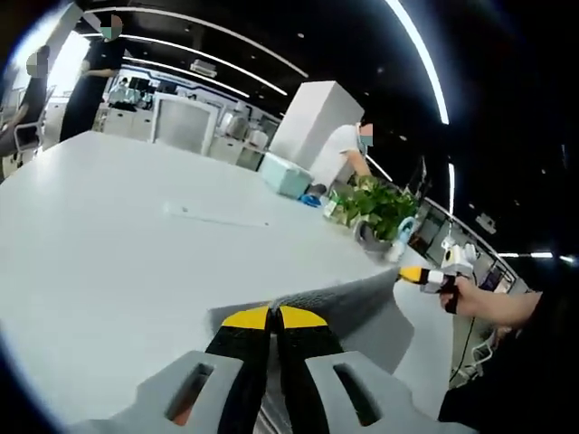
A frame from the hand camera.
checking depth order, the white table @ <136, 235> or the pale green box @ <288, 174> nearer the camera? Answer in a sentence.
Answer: The white table is nearer.
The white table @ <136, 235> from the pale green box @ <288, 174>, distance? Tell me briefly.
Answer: About 65.2 centimetres.
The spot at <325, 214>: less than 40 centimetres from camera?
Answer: no
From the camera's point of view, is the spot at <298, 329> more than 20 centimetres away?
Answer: no
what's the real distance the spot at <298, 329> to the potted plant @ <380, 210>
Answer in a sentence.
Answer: It's about 73.5 centimetres.
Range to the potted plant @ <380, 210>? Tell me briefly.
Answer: Somewhere near 69.7 centimetres.
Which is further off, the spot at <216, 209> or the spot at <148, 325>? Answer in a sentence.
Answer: It's the spot at <216, 209>.
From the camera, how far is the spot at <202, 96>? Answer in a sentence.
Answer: It's roughly 489.9 centimetres from the lens.
